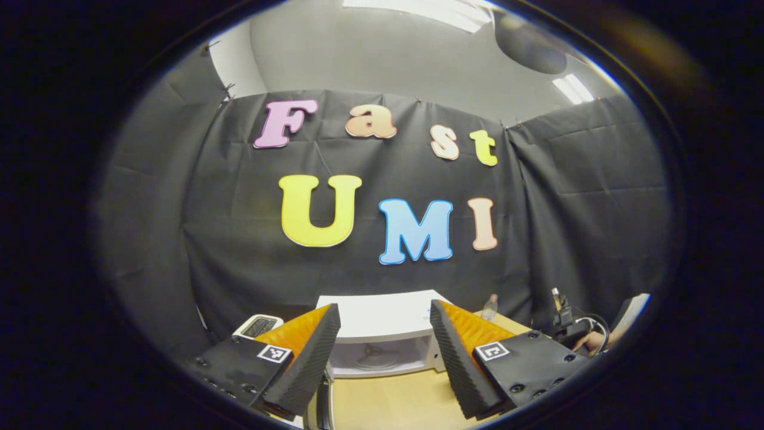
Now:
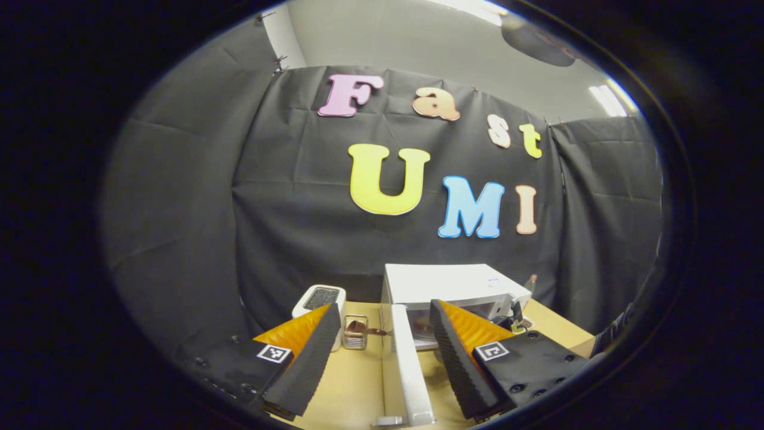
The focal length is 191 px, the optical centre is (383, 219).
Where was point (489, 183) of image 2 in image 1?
[433, 201]
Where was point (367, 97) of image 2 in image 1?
[300, 123]
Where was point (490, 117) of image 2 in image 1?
[434, 128]
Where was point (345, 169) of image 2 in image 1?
[277, 203]
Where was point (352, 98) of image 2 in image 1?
[285, 126]
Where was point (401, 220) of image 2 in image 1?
[338, 250]
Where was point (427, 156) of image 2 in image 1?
[359, 181]
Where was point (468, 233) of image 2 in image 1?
[414, 257]
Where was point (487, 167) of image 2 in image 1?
[432, 184]
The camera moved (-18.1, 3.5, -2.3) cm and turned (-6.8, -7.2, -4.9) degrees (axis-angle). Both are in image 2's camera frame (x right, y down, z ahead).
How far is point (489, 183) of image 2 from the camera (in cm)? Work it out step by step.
In image 1: (433, 201)
Lens distortion: too large to triangulate
Estimated depth ≈ 86.3 cm
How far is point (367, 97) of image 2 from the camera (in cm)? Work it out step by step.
In image 1: (300, 123)
Lens distortion: too large to triangulate
Estimated depth ≈ 76.1 cm
